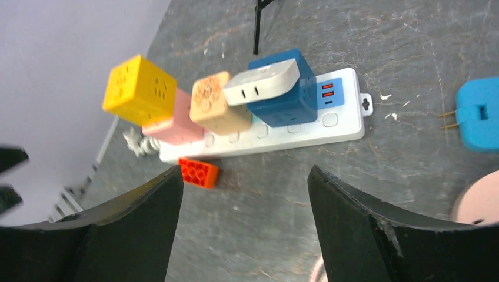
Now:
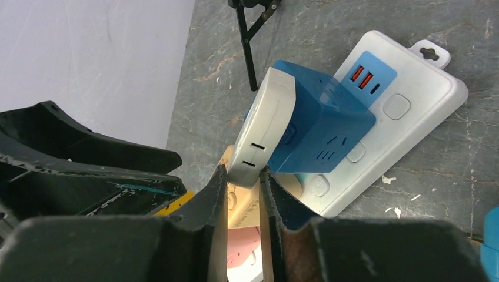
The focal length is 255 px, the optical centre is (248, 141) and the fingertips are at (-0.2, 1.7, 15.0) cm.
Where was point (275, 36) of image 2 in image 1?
[277, 14]
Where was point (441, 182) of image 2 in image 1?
[422, 90]
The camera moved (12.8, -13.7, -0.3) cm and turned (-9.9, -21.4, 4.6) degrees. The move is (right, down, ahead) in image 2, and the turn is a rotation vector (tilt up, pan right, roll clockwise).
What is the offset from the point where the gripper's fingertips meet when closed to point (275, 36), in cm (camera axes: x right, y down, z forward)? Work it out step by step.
Match in image 1: (277, 14)
Lens distortion: small
Without the rotation = (277, 14) rotated by (9.9, 21.4, -4.6) degrees = (378, -75)
Parallax in y = -75 - 36 = -111 px
Pixels from centre = -75 - 141 = -216 px
Depth = (focal length * move down - pixels from centre * move ahead) / parallax = (255 * (-13.7) - (-216) * (-0.3)) / (-111) = (-3493.5 - 64.8) / (-111) = -3558.3 / (-111) = 32.1 cm
Right of the camera ~ 3.4 cm
Down from the camera ~ -13.4 cm
Offset = (right, down, depth) - fingertips = (3.4, -13.4, 32.1) - (-0.2, 1.7, 15.0) = (3.6, -15.1, 17.1) cm
Would the fingertips close on that exact spot? no
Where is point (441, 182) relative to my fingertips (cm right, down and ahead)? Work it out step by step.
Match in image 1: (422, 90)
Lens distortion: small
Without the rotation = (422, 90) rotated by (9.9, 21.4, -4.6) degrees = (637, -24)
Parallax in y = -24 - 182 = -206 px
Pixels from centre = -24 - 141 = -165 px
Depth = (focal length * move down - pixels from centre * move ahead) / parallax = (255 * (-13.7) - (-165) * (-0.3)) / (-206) = (-3493.5 - 49.5) / (-206) = -3543 / (-206) = 17.2 cm
Right of the camera ~ 13.2 cm
Down from the camera ~ 2.8 cm
Offset = (right, down, depth) - fingertips = (13.2, 2.8, 17.2) - (-0.2, 1.7, 15.0) = (13.4, 1.1, 2.2) cm
Would the fingertips close on that exact spot? no
